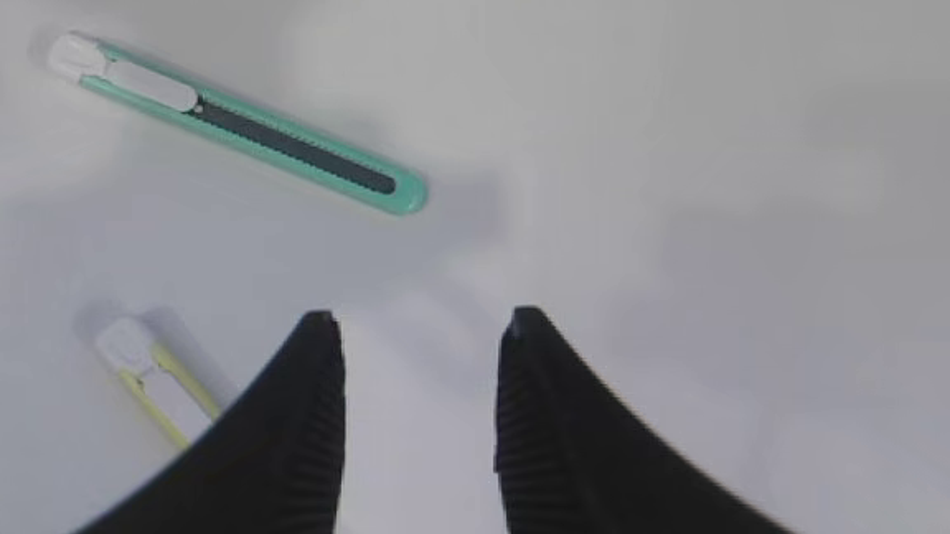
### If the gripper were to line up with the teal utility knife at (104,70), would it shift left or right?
left

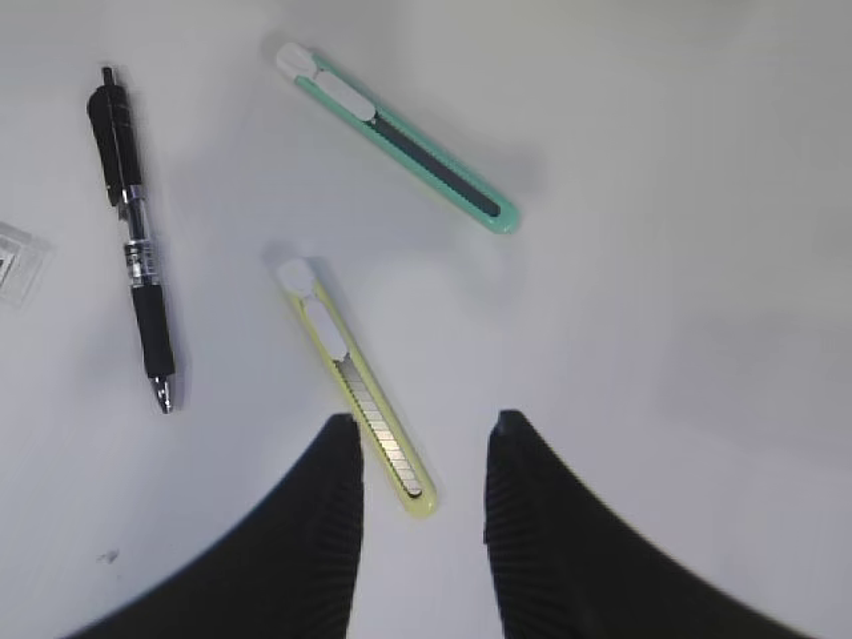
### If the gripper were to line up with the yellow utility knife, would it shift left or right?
left

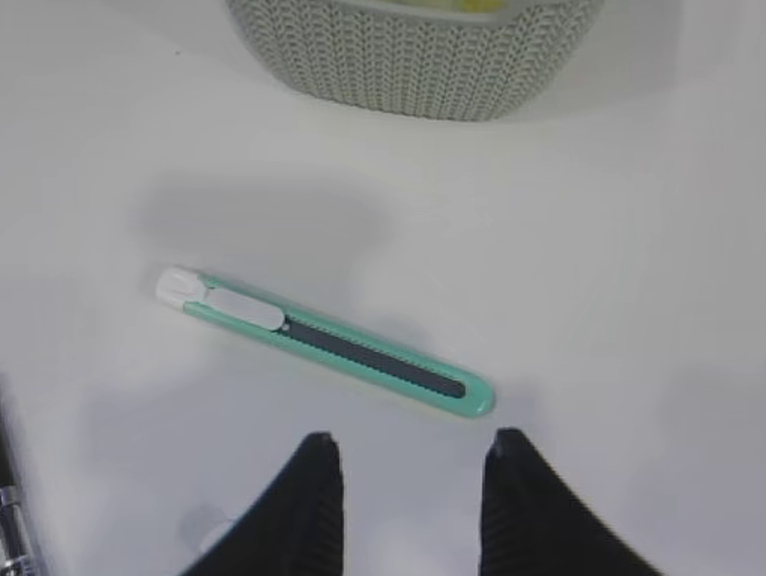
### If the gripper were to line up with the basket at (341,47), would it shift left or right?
left

